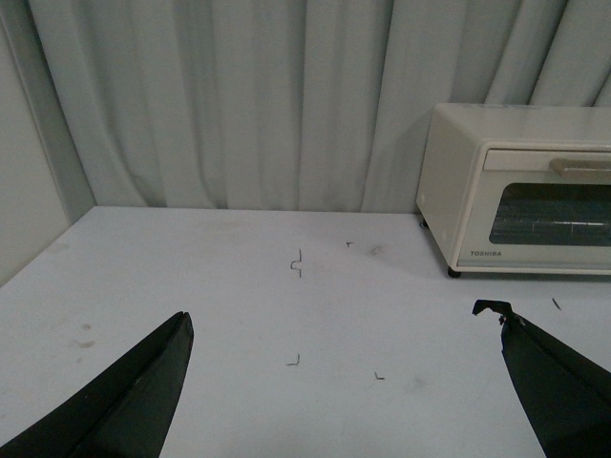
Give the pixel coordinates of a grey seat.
There isn't a grey seat in this view.
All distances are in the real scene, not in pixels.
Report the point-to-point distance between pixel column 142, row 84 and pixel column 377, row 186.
around 0.409 metres
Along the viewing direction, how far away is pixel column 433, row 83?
around 0.564 metres
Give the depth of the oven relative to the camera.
around 0.449 metres
